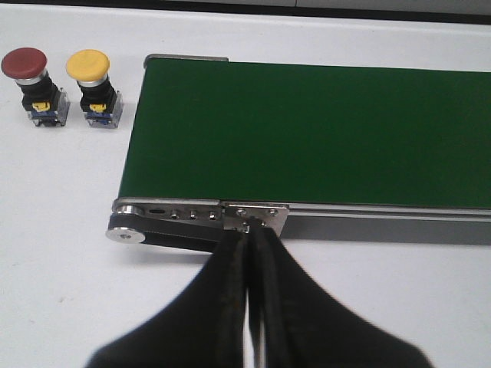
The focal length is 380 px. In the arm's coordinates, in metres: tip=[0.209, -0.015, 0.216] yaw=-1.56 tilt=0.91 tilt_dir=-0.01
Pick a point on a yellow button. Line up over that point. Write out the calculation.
Yellow button: at (87, 65)
Going straight down, the gripper lands at: (229, 354)
Gap right in the image ≈ -0.138 m
Gap up in the image ≈ 0.225 m
Image right, in the arm's axes = (cos(yaw), sin(yaw)) = (cos(-1.56), sin(-1.56)) = (0.011, -1.000)
Image up, in the arm's axes = (-sin(yaw), cos(yaw)) = (1.000, 0.011)
Move = gap right · image right + gap up · image up = -0.138 · (0.011, -1.000) + 0.225 · (1.000, 0.011) = (0.223, 0.140) m
New position = tip + move = (0.209, -0.015) + (0.223, 0.140) = (0.432, 0.125) m
Distance to move = √(0.223² + 0.140²) = 0.263 m
Already lined up (within 0.02 m)? 0.263 ≥ 0.02, so no
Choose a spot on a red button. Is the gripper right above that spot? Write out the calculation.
Red button: at (24, 63)
Going straight down, the gripper lands at: (229, 354)
Gap right in the image ≈ -0.192 m
Gap up in the image ≈ 0.224 m
Image right, in the arm's axes = (cos(yaw), sin(yaw)) = (cos(-1.56), sin(-1.56)) = (0.011, -1.000)
Image up, in the arm's axes = (-sin(yaw), cos(yaw)) = (1.000, 0.011)
Move = gap right · image right + gap up · image up = -0.192 · (0.011, -1.000) + 0.224 · (1.000, 0.011) = (0.222, 0.194) m
New position = tip + move = (0.209, -0.015) + (0.222, 0.194) = (0.431, 0.179) m
Distance to move = √(0.222² + 0.194²) = 0.295 m
Lined up (within 0.02 m)? 0.295 ≥ 0.02, so no
